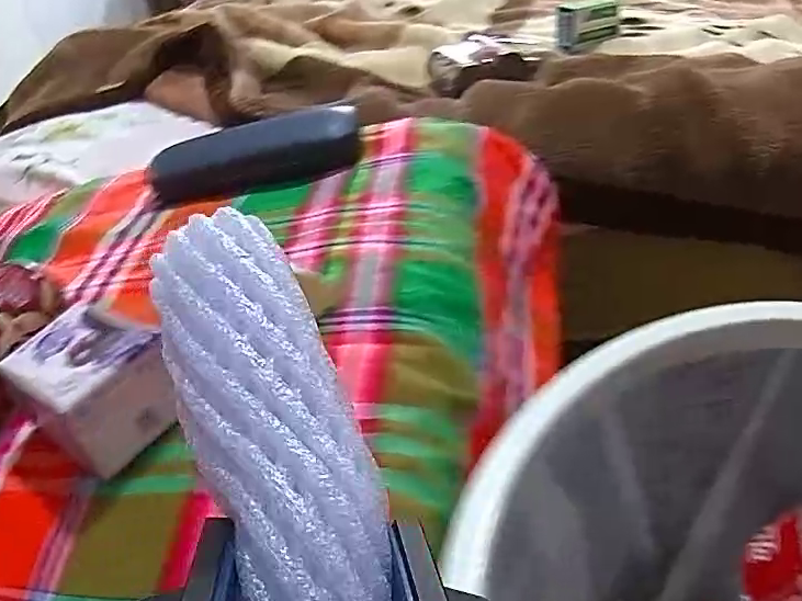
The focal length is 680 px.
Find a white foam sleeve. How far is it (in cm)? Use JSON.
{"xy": [279, 451], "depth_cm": 11.4}
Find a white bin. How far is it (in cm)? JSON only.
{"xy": [706, 421], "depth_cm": 23.8}
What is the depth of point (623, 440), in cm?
23.6
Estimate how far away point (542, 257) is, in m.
0.48
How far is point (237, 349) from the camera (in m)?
0.13
